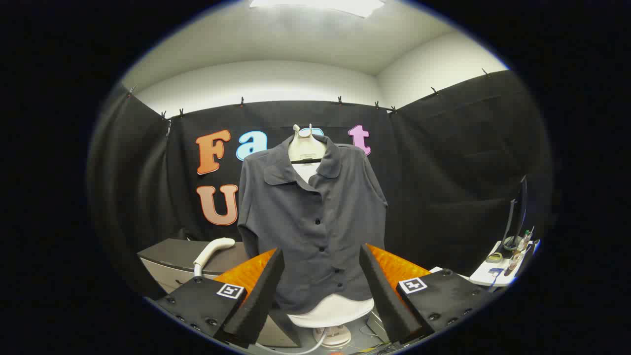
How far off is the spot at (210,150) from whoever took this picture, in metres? 0.960
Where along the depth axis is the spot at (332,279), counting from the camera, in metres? 0.419
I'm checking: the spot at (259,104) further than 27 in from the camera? Yes
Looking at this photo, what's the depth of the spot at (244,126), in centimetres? 102.9
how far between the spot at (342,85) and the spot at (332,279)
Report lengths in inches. 79.6
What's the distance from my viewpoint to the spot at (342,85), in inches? 60.5
